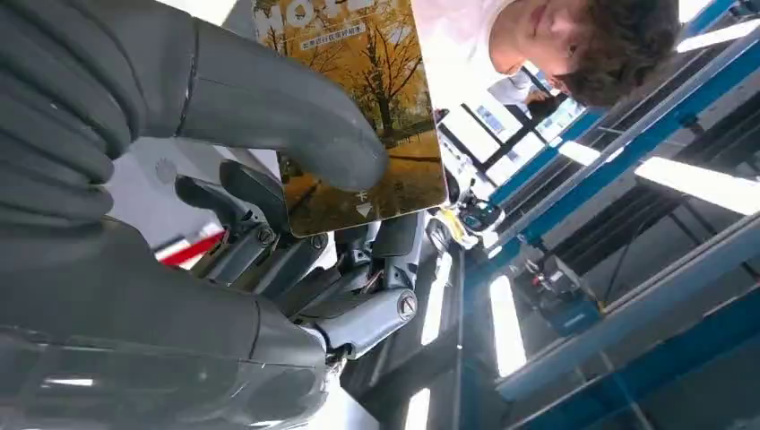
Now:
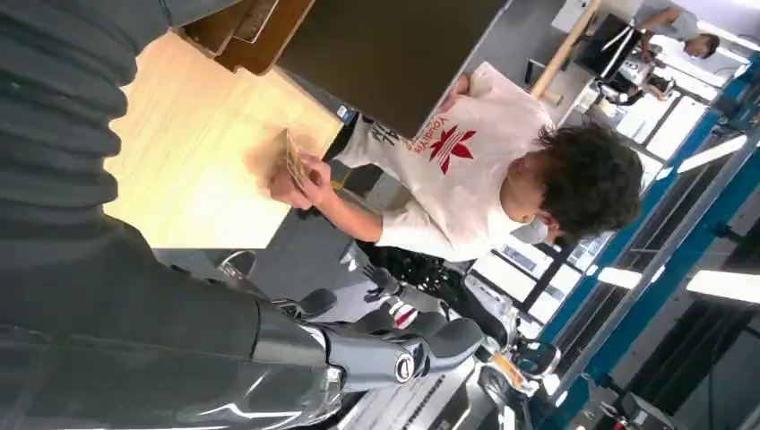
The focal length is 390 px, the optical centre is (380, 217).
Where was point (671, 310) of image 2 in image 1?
[613, 190]
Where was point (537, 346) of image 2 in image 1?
[484, 206]
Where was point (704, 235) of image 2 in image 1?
[671, 123]
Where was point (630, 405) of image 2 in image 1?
[551, 265]
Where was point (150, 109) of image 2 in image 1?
out of view
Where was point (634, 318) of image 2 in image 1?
[579, 192]
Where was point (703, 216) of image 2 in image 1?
[678, 104]
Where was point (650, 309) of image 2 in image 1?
[595, 186]
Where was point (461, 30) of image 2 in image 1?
out of view
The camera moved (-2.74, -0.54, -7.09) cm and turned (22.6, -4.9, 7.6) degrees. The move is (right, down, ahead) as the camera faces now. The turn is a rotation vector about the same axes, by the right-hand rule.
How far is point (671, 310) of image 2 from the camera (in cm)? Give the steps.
Match in image 1: (613, 190)
Lens distortion: small
Without the rotation = (613, 190) rotated by (-22.6, 4.9, -7.6) degrees = (675, 314)
Shift in x = 675 − 671 = 4 px, too small to triangulate
Depth by eye ≈ 321.2 cm
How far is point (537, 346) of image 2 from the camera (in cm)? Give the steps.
Match in image 1: (484, 206)
Lens distortion: small
Without the rotation = (484, 206) rotated by (-22.6, 4.9, -7.6) degrees = (537, 350)
Shift in y = 350 − 346 = 4 px, too small to triangulate
Depth by eye ≈ 202.7 cm
